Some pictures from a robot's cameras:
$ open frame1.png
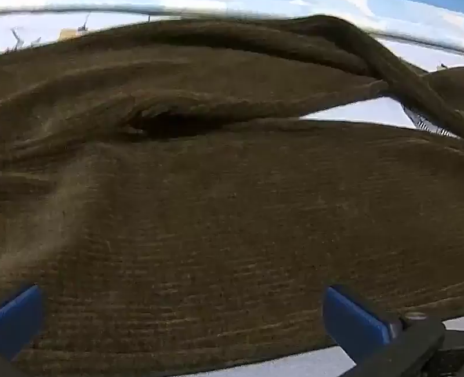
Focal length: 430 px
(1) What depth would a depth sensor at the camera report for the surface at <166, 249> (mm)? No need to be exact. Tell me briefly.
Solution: Estimated at 330 millimeters.
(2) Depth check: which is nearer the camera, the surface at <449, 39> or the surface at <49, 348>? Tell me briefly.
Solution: The surface at <49, 348> is closer.
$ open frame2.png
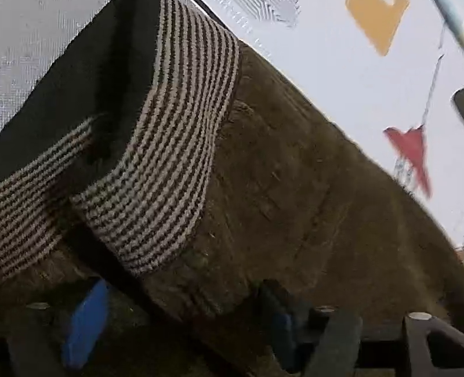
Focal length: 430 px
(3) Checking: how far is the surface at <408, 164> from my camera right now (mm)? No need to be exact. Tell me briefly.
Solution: I'd estimate 349 millimeters.
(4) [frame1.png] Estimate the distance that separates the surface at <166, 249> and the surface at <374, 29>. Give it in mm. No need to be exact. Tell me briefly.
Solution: approx 648 millimeters
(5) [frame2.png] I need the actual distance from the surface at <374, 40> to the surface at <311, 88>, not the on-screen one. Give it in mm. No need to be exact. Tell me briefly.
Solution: Around 115 millimeters, point to point.
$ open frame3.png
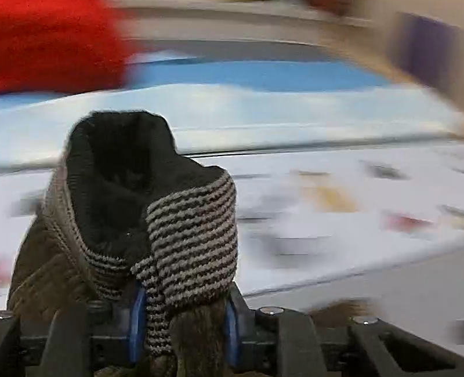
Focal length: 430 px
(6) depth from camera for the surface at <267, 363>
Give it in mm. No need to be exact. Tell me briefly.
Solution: Roughly 100 millimeters from the viewpoint.
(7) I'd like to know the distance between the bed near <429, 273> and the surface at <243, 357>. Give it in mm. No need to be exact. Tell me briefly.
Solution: They're about 559 millimeters apart.
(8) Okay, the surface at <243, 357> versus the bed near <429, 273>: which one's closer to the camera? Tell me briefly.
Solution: Closer: the surface at <243, 357>
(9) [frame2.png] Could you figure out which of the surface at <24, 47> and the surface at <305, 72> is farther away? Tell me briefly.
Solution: The farther one is the surface at <305, 72>.
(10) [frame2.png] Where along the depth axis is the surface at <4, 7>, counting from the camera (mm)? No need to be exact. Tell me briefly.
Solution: Around 175 millimeters.
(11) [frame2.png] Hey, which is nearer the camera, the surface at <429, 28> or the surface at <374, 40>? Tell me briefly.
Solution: The surface at <374, 40> sits closer.
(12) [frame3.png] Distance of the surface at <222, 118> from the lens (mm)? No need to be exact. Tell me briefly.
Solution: Approximately 914 millimeters.
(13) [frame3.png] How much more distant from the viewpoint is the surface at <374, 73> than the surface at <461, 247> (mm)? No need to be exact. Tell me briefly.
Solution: The surface at <374, 73> is farther by 745 millimeters.
